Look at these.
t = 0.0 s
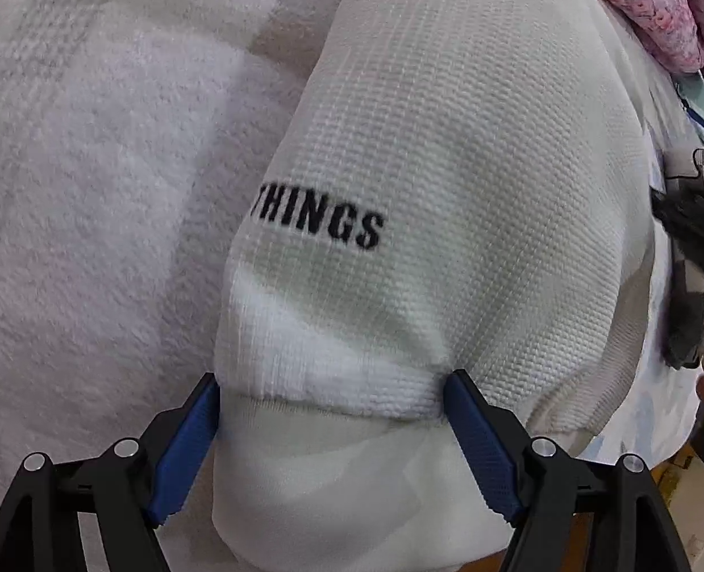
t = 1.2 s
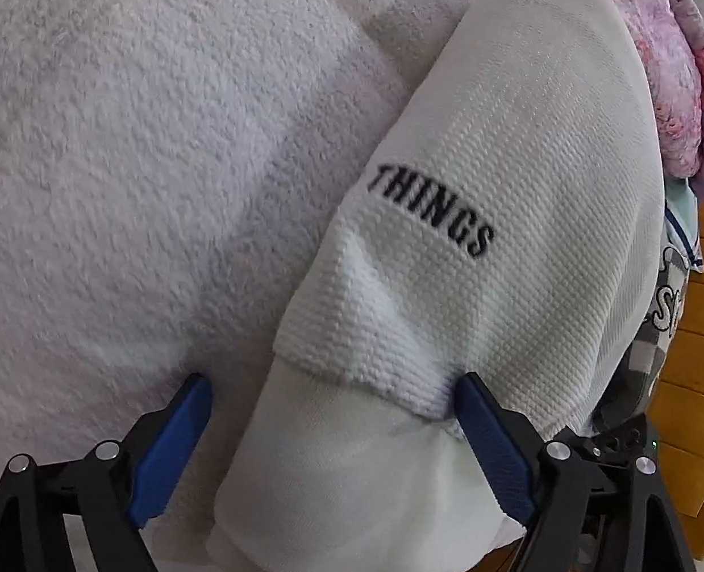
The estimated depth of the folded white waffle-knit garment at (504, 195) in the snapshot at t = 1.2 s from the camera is 4.2 in.
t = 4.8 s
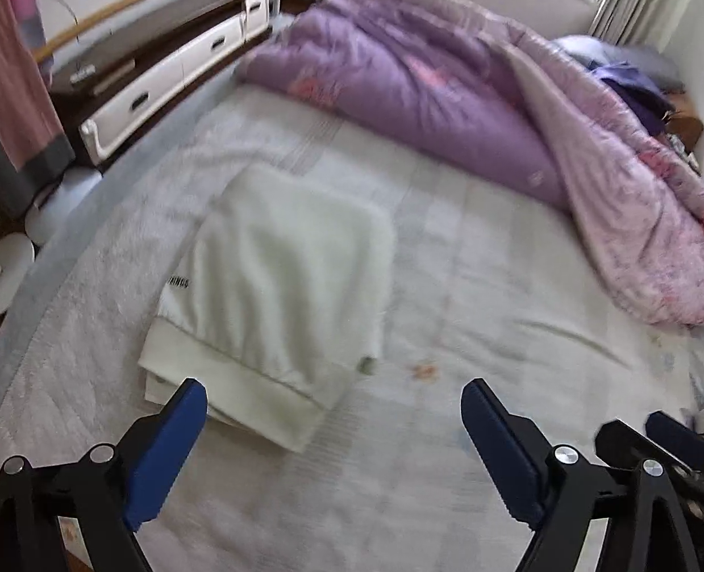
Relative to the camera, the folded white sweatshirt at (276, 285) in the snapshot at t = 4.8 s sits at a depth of 15.1 in.
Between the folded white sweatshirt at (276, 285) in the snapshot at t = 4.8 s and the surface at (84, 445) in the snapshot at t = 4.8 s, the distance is 12.8 in.
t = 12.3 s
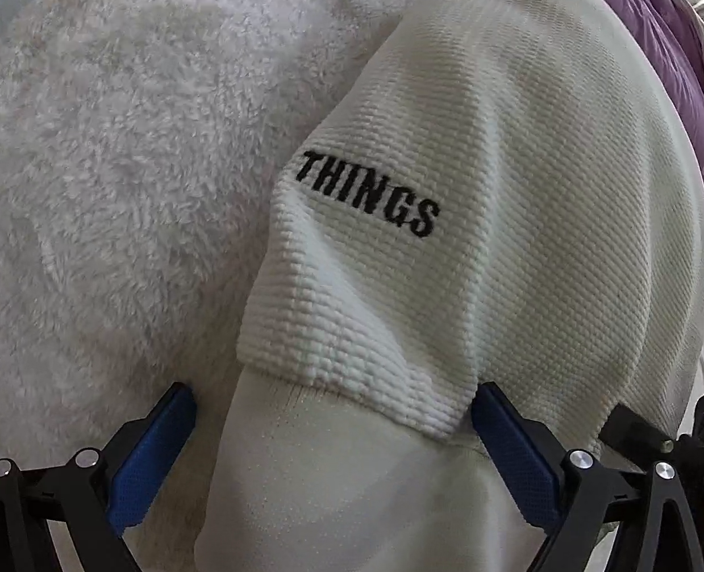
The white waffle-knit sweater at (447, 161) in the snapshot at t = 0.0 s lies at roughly 3.9 in from the camera.
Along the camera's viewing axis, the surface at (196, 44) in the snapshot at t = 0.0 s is 5.1 in out.
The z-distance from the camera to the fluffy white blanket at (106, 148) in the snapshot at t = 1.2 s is 3.3 in.
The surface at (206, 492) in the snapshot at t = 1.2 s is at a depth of 4.9 in.
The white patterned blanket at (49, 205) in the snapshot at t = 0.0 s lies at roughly 4.3 in from the camera.
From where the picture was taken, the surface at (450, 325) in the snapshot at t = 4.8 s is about 19.3 in away.
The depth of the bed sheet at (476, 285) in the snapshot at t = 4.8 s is 20.9 in.
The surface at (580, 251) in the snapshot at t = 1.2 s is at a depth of 4.3 in.
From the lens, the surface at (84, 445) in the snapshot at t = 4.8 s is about 12.0 in away.
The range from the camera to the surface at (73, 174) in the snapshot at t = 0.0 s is 4.5 in.
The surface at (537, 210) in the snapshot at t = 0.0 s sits 4.2 in from the camera.
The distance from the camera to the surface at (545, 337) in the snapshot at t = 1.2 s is 4.6 in.
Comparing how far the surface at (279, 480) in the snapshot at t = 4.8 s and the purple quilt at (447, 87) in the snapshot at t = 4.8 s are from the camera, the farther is the purple quilt at (447, 87) in the snapshot at t = 4.8 s.
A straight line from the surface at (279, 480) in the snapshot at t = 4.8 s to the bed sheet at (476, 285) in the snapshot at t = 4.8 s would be 15.8 in long.
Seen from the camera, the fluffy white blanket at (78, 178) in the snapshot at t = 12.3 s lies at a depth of 3.4 in.
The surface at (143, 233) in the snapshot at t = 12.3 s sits 3.7 in from the camera.
